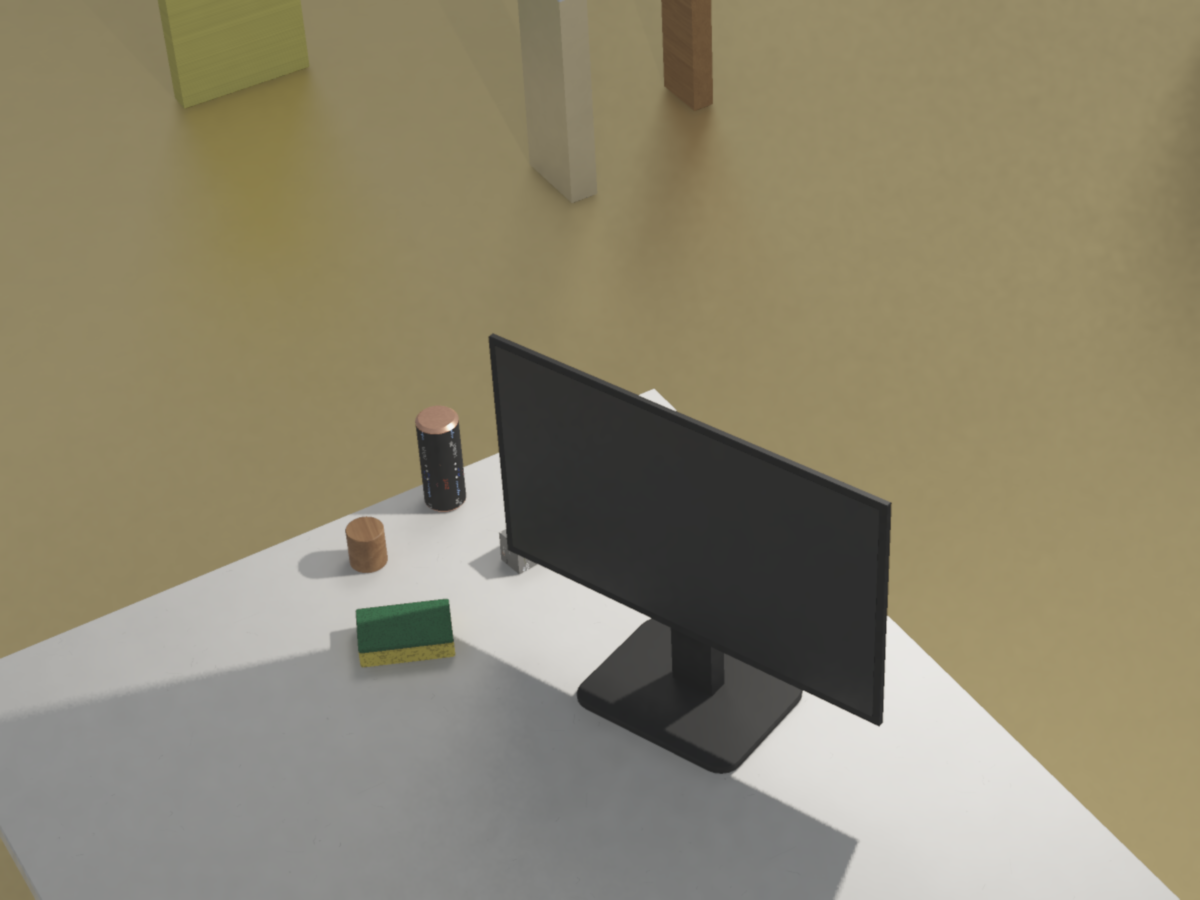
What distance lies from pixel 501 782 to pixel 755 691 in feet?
1.016

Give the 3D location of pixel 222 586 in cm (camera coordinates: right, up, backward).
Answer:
(-45.7, -16.5, -306.2)

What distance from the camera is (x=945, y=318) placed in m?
4.767

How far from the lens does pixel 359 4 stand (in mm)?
5776

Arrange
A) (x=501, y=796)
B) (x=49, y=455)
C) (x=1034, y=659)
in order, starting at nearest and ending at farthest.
1. (x=501, y=796)
2. (x=1034, y=659)
3. (x=49, y=455)

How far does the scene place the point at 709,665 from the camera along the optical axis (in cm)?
283.8

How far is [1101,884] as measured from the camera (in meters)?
2.645

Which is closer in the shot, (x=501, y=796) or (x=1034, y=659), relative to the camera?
(x=501, y=796)

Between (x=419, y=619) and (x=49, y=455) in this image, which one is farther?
(x=49, y=455)

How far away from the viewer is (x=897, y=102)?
535.5 cm

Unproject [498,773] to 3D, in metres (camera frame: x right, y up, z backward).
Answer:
(-0.113, -0.359, -2.805)

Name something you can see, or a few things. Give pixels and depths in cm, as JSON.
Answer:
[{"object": "monitor", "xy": [694, 558], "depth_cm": 273.1}, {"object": "cylinder", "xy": [366, 544], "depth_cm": 303.7}]

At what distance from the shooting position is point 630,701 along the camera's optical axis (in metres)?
2.867

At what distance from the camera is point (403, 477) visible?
14.700ft

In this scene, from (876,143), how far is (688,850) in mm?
2787

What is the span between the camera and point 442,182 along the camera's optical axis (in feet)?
17.055

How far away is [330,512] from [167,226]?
0.987m

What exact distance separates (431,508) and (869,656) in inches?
28.35
